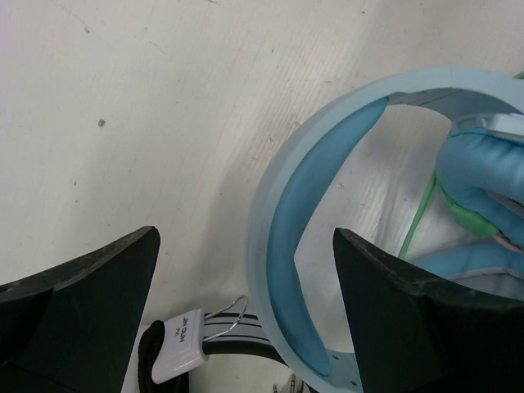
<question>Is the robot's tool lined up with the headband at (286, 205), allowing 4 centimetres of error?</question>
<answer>Yes.</answer>
